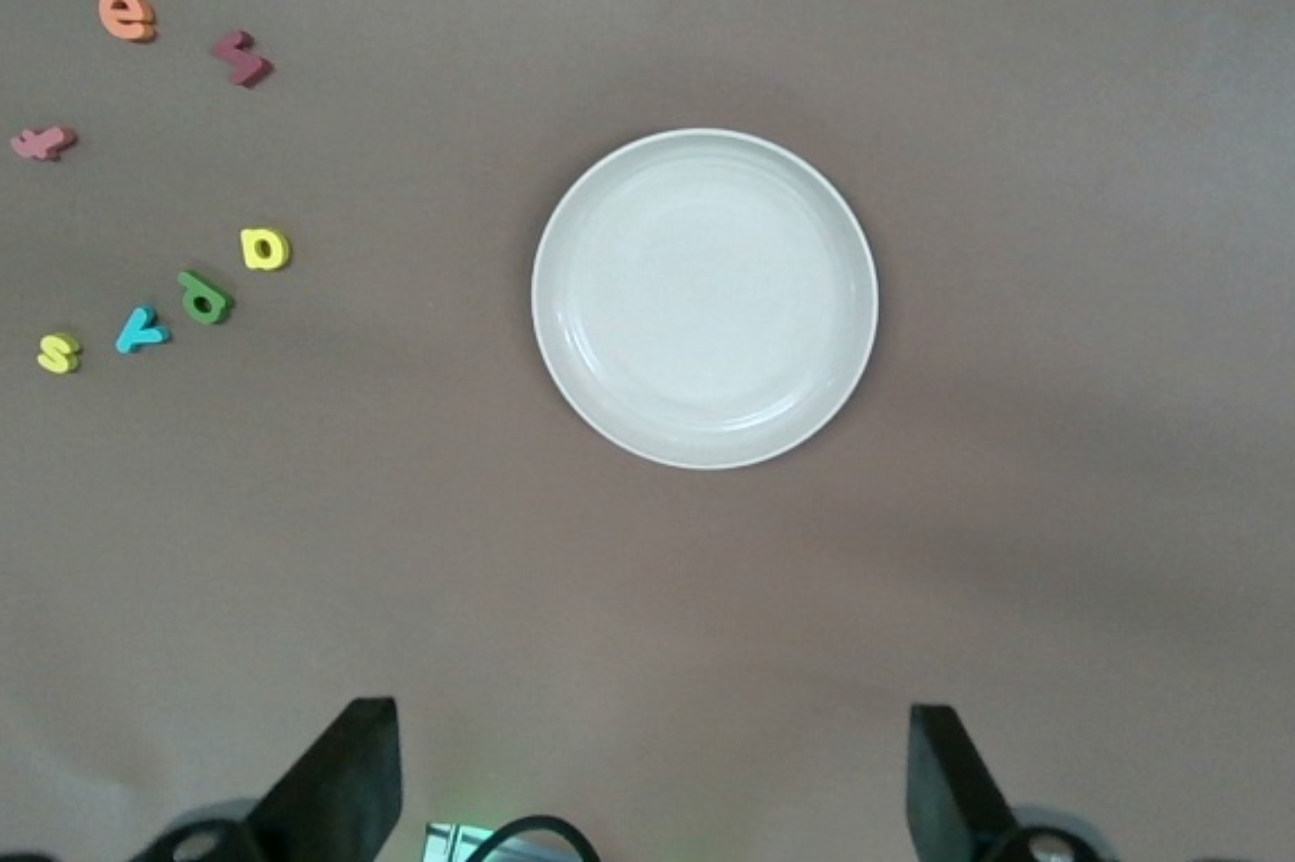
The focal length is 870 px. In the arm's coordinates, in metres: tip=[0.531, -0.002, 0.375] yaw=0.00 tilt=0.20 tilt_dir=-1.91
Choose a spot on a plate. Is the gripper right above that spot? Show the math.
Plate: at (706, 289)
Spot straight below the gripper: (737, 318)
Offset right in the picture ≈ -0.018 m
Offset up in the picture ≈ 0.018 m
Picture right, in the arm's axes = (cos(yaw), sin(yaw)) = (cos(0.00), sin(0.00)) = (1.000, 0.000)
Picture up, in the arm's axes = (-sin(yaw), cos(yaw)) = (0.000, 1.000)
Move = offset right × picture right + offset up × picture up = -0.018 × (1.000, 0.000) + 0.018 × (0.000, 1.000) = (-0.018, 0.018) m
Target = tip + move = (0.531, -0.002) + (-0.018, 0.018) = (0.513, 0.016) m
Distance to move = √((-0.018)² + 0.018²) = 0.025 m
Lined up (within 0.02 m)? 0.025 ≥ 0.02, so no
